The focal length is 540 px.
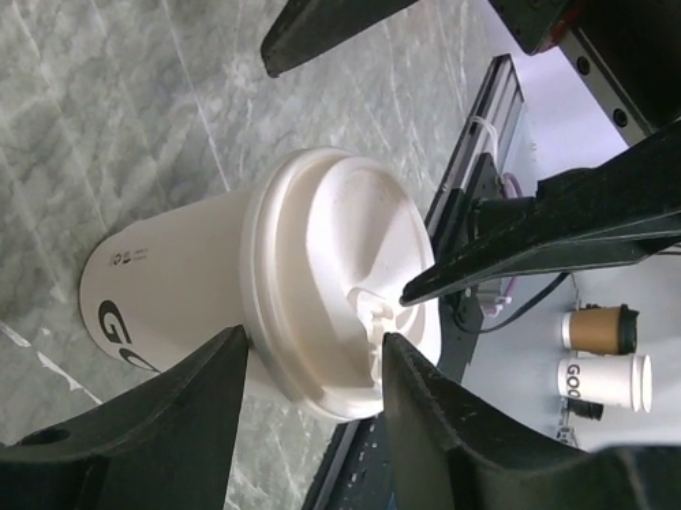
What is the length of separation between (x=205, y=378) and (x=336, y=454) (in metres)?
0.276

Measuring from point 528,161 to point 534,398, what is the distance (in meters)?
0.336

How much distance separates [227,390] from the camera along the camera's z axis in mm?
125

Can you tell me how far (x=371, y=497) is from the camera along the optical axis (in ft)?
1.258

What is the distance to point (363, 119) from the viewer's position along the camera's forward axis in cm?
40.7

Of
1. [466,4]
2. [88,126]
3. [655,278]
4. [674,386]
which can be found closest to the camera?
[88,126]

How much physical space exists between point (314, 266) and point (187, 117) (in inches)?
6.31

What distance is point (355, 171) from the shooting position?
0.168 metres

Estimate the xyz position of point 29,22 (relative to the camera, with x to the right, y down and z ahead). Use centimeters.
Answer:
(-12.1, -9.0, 20.8)

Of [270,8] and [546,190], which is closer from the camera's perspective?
[270,8]

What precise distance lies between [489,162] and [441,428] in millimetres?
562

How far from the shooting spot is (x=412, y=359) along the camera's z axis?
0.118 metres

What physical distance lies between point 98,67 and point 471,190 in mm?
409

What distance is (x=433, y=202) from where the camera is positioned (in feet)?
1.651

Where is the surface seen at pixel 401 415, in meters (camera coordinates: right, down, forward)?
(0.013, 0.033, 0.108)

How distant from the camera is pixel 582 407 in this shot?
89.6 centimetres

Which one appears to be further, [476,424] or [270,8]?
[270,8]

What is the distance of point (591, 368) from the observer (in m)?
0.836

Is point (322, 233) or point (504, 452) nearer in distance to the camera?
point (504, 452)

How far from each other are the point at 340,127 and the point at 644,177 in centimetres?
28.9

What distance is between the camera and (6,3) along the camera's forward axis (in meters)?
0.201

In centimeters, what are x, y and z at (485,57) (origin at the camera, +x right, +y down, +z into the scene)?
(17.3, -23.5, 64.8)

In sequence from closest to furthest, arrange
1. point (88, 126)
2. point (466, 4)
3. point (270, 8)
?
point (88, 126)
point (270, 8)
point (466, 4)
